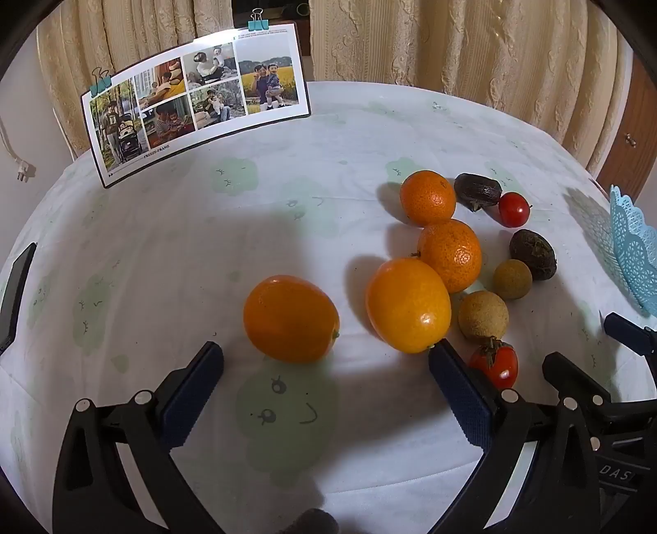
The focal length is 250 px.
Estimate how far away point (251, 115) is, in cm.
26.1
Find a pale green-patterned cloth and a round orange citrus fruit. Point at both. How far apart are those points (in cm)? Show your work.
Pale green-patterned cloth: pixel (144, 269), depth: about 14.3 cm
Round orange citrus fruit: pixel (290, 318), depth: about 9.3 cm
Gap across the image: about 11.5 cm
Depth gap = 14.3 - 9.3 = 5.0 cm
Total distance = sqrt(gap across the image^2 + depth gap^2) = sqrt(11.5^2 + 5.0^2) = 12.5 cm
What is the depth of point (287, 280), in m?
0.10
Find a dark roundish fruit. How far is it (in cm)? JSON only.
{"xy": [528, 247], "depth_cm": 12.8}
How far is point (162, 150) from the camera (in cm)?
23.6
